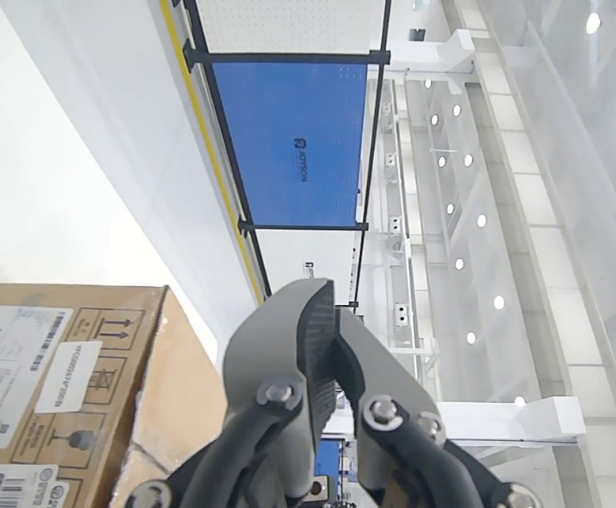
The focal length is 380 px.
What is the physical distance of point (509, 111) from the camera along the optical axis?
594.9 cm

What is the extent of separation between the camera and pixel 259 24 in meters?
2.192

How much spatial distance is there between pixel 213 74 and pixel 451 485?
8.836 feet

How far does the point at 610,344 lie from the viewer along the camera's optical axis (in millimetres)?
4136

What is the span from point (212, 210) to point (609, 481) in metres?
4.970

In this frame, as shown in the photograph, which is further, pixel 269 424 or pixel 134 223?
pixel 134 223

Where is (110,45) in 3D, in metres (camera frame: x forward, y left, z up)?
(1.630, 0.785, 0.824)

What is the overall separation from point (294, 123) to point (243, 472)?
2701mm

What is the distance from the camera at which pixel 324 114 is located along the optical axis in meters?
2.532

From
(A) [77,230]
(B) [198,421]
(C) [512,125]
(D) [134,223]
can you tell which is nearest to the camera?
(B) [198,421]

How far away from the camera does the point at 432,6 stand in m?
7.517

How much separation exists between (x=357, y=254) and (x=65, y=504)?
3.460 meters

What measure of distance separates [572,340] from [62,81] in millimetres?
5253

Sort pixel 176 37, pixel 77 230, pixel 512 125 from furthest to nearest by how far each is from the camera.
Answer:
pixel 512 125 > pixel 176 37 > pixel 77 230

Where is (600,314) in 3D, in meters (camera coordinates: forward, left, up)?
(4.285, -3.571, -0.715)

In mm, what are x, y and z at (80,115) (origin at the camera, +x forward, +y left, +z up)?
(1441, 810, 489)

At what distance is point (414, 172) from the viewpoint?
792.0cm

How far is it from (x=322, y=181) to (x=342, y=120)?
51.7cm

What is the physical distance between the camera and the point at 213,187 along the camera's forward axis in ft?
9.276

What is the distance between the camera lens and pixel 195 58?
7.795ft

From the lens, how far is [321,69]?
232.1 cm

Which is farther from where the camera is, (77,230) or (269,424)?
(77,230)
